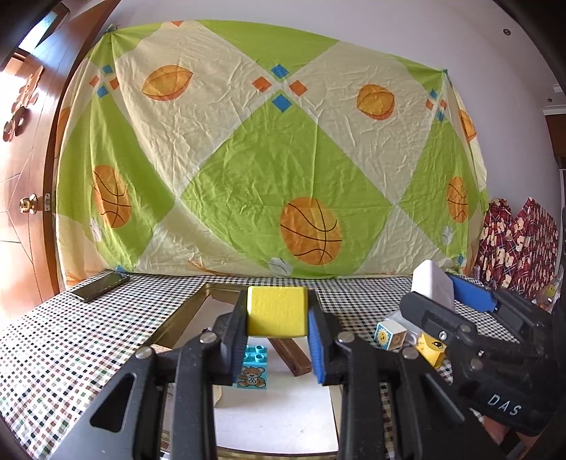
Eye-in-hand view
What is the distance between the camera and the gold tray at (x=183, y=315)? Reply in plain English.
About 10.9 inches.
Say which is more distant from the camera: the surface at (x=331, y=177) or the surface at (x=397, y=337). Reply in plain English.
The more distant is the surface at (x=331, y=177).
what is the distance from camera to the surface at (x=428, y=251) minus the distance to the surface at (x=277, y=194)
Reply in plain English.
3.1 inches, approximately.
I want to know how far the surface at (x=414, y=91) is from the camera. Reply in plain English.
18.4 inches, roughly.
Distance of the surface at (x=172, y=102) from the lens? Reply in plain English.
About 15.7 inches.
